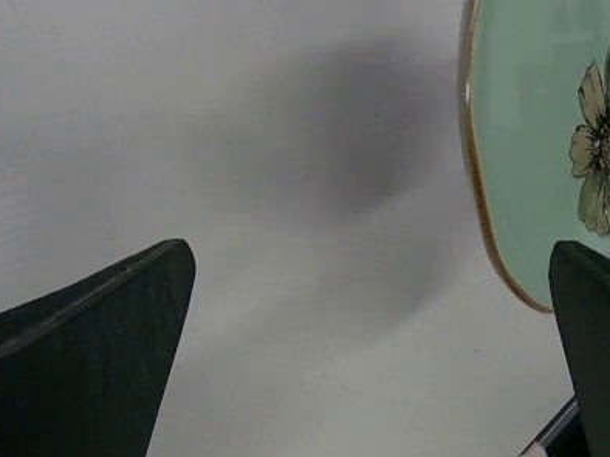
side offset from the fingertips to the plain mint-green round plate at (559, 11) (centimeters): 7.3 to the right
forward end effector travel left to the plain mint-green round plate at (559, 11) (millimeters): 131
